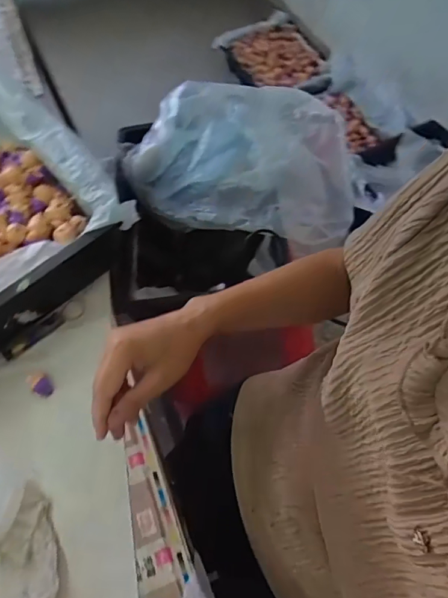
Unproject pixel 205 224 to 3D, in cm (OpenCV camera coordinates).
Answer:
(-3.2, -13.0, 77.1)

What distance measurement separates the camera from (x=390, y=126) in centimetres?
134.4

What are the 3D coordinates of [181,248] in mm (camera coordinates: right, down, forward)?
(-80, -96, 833)

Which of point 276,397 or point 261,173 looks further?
point 261,173

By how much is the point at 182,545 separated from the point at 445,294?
0.347m

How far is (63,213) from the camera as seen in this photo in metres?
0.561

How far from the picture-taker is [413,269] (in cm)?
28.5

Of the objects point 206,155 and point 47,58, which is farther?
point 47,58

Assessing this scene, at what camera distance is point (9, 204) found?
1.968 ft

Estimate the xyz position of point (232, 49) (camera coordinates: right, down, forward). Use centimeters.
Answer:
(3.5, -98.8, 174.4)

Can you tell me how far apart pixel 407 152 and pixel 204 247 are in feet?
2.389

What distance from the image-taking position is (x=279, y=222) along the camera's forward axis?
761 mm

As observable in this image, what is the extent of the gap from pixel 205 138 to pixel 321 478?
629 millimetres

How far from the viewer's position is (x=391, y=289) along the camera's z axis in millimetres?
302

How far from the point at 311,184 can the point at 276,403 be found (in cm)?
42.3

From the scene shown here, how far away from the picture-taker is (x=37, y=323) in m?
0.543

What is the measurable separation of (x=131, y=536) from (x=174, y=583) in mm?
60

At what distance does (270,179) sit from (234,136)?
0.112 meters

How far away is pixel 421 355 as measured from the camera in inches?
10.52

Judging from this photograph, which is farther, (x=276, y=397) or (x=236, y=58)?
(x=236, y=58)

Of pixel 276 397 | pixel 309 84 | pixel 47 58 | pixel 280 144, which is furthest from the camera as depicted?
pixel 47 58

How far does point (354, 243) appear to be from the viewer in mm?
426

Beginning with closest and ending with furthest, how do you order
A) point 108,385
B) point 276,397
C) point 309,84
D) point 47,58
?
point 108,385, point 276,397, point 309,84, point 47,58
